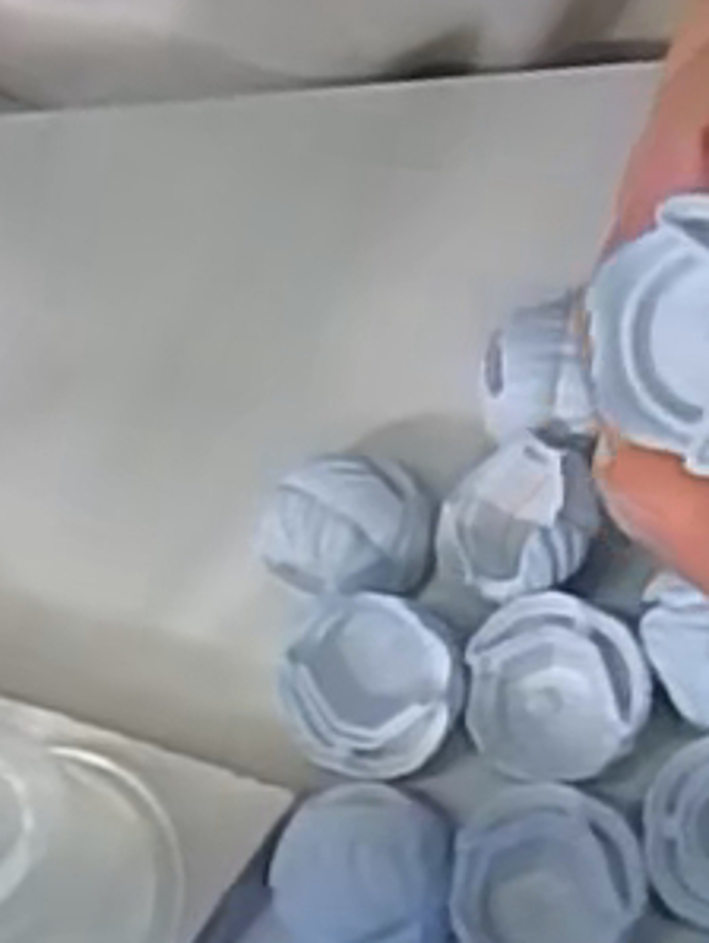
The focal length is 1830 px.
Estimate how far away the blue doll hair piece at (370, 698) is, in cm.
23.7
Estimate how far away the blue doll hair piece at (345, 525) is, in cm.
25.1
